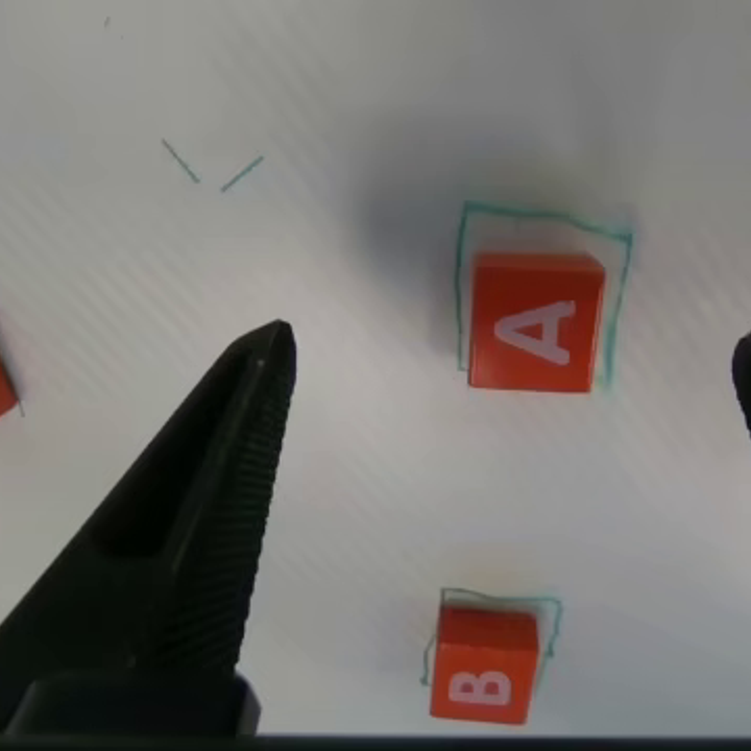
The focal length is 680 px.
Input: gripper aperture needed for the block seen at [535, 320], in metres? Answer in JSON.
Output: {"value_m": 0.029}
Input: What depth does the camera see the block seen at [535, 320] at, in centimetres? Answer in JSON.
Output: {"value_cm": 15.2}
